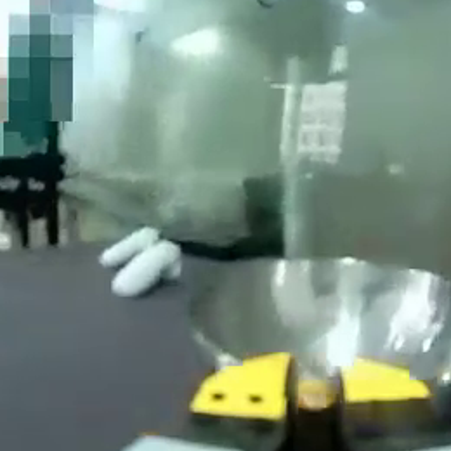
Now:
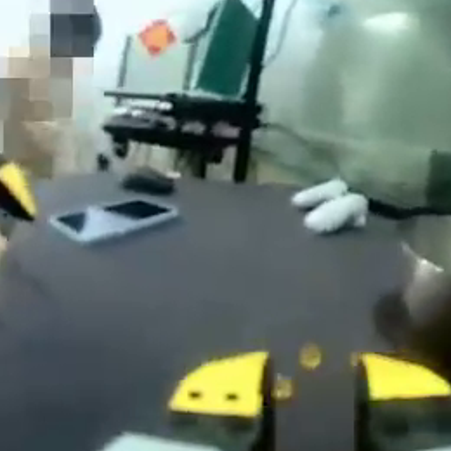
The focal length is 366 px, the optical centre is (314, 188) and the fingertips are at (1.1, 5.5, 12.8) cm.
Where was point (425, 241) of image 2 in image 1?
[232, 306]
